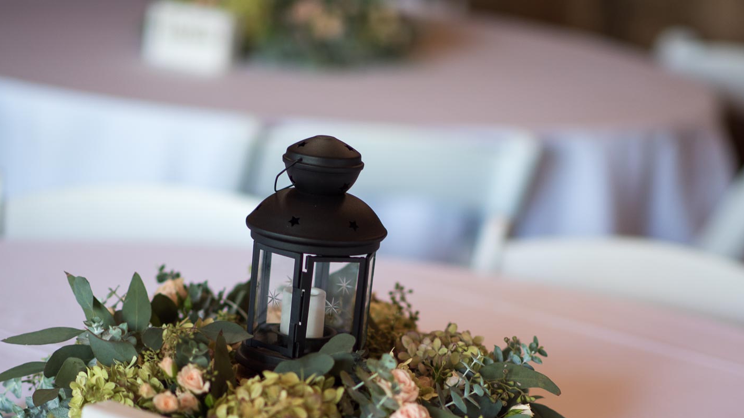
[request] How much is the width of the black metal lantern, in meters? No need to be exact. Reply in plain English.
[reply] About 0.1 m across.
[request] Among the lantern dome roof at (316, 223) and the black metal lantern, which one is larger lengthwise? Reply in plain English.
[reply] The bigger one is the black metal lantern.
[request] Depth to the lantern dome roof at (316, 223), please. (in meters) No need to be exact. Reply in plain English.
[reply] Around 1.3 m.
